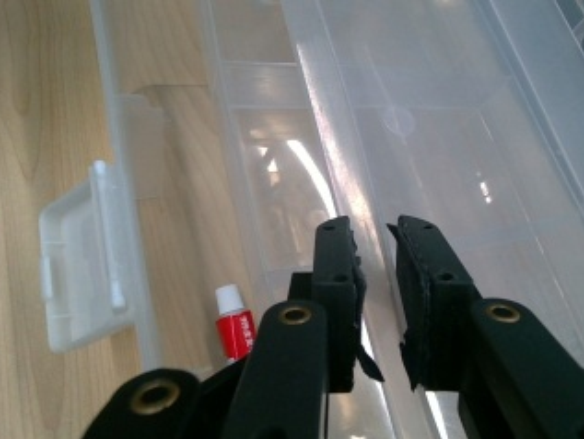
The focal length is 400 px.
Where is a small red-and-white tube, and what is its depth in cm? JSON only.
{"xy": [236, 327], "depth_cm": 23.2}
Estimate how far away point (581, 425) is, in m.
0.05
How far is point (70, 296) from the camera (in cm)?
17.9
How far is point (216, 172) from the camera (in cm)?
28.8
